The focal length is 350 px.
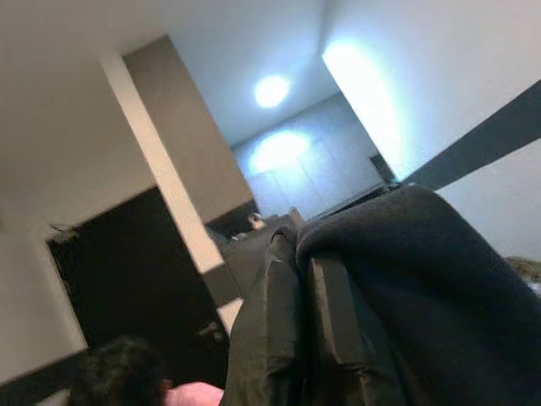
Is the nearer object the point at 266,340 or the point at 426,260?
the point at 266,340

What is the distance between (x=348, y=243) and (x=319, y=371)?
1.42 inches

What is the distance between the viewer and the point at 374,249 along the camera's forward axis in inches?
3.58

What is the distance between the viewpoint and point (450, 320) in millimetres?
91

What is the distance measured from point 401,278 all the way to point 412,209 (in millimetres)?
19

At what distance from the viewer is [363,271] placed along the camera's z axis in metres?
0.09

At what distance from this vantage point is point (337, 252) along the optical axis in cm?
9.0

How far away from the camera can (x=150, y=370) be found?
82.4cm

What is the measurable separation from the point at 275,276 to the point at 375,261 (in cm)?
2.9

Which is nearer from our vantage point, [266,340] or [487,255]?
[266,340]

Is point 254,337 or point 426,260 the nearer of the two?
point 254,337

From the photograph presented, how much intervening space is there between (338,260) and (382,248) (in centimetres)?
1.3

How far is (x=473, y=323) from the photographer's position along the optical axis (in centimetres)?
9.1

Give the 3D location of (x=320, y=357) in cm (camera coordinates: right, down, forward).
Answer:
(0.9, 2.8, 6.3)

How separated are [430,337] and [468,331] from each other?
0.01 meters

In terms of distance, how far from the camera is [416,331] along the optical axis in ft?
0.29

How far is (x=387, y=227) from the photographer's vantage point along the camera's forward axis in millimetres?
92

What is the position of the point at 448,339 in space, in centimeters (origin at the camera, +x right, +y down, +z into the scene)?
(4.5, 3.5, 8.9)

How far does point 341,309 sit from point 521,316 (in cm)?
5.4

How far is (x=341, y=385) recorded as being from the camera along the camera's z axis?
6.0 cm

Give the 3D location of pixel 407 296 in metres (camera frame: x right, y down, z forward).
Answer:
(0.036, 0.025, 0.092)
